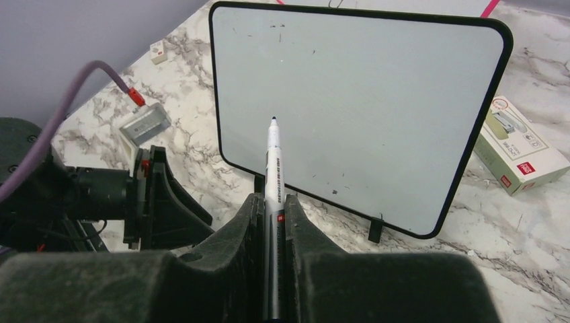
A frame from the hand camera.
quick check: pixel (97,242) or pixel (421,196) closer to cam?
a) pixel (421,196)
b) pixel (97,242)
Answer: a
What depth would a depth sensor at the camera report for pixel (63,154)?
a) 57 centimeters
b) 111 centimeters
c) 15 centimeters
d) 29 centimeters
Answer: a
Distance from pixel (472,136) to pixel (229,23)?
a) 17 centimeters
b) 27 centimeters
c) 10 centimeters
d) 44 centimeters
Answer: b
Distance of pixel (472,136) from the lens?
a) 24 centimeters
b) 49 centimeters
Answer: a
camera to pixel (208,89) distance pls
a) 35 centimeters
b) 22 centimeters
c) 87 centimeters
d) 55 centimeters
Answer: d
